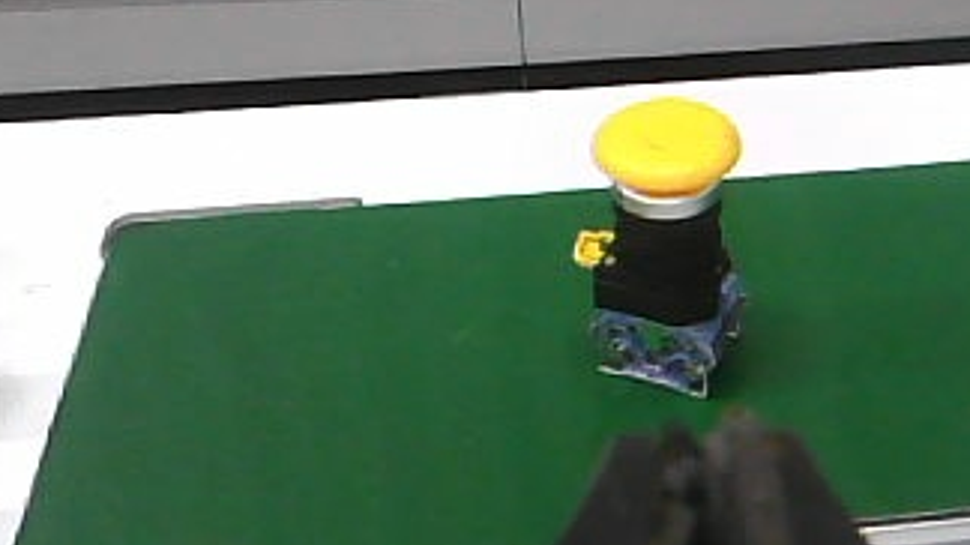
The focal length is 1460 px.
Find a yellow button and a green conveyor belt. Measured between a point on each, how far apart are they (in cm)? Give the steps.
Yellow button: pixel (669, 145), depth ≈ 36.8 cm
Green conveyor belt: pixel (315, 393), depth ≈ 40.0 cm
Offset across the image ≈ 11.7 cm
Depth offset = 40.0 − 36.8 = 3.2 cm
Distance = √(offset across the image² + depth offset²) = √(11.7² + 3.2²) = 12.1 cm
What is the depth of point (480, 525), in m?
0.362
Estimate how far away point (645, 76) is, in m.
0.667
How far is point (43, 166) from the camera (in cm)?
60.4
